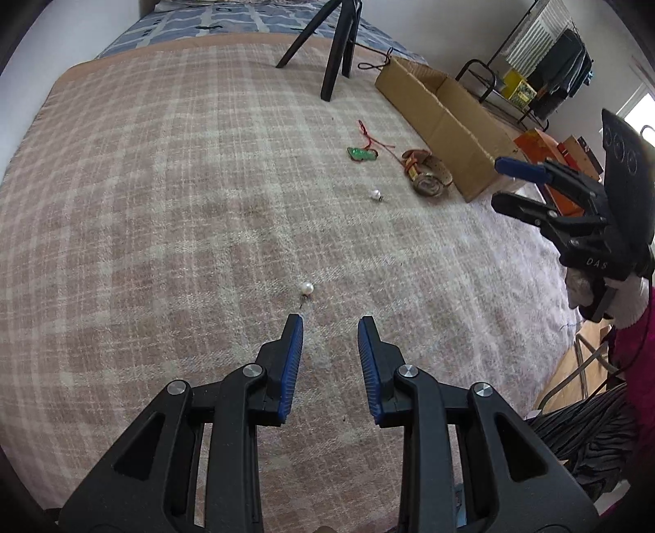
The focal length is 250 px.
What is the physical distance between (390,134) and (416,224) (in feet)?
0.447

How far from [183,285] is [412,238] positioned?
19.0cm

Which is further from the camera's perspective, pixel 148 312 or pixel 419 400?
pixel 148 312

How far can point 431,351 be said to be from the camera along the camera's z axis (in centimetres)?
18.1

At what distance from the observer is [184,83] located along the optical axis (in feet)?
0.743

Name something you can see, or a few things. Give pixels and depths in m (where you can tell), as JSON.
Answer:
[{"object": "red cord", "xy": [369, 138]}, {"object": "brown-strap watch", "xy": [426, 174], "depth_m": 0.238}, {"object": "pearl earring", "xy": [306, 288], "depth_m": 0.171}, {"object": "cardboard box", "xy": [446, 111], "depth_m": 0.244}]

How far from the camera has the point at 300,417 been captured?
0.449 feet

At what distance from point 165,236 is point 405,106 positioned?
1.113 ft

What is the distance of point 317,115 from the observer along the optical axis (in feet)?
0.846

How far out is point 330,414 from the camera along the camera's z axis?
0.143 meters

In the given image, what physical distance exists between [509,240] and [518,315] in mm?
106

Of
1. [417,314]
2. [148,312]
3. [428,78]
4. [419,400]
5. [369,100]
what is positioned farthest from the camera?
[428,78]

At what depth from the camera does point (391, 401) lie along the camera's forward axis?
0.222ft

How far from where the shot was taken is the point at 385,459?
0.136 meters

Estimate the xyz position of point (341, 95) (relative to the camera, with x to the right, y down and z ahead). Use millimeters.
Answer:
(17, -228, 299)

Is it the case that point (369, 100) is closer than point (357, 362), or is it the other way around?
point (357, 362)

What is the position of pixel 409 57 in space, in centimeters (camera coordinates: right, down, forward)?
(26.1, -65.2, 59.3)

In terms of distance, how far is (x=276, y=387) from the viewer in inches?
2.85
